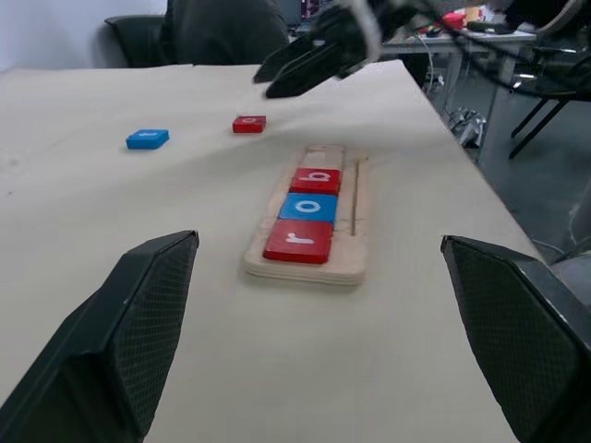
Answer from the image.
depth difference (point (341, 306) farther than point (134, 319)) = 0.091 m
